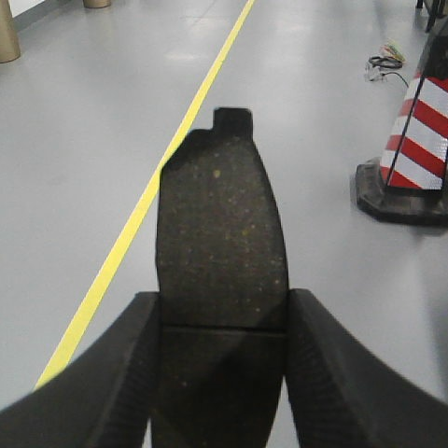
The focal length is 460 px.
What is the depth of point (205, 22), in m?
3.569
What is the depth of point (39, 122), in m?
2.354
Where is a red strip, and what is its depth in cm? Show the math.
Position in the image: (414, 151)
Edge pixels: (403, 144), (444, 172)
Size in pixels = sqrt((444 - 403)^2 + (172 - 144)^2) = 50 px
Actual size: about 17.3 cm
Depth = focal length * actual size / size in pixels = 460 * 17.3 / 50 = 159.2 cm
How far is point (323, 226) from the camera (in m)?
1.659
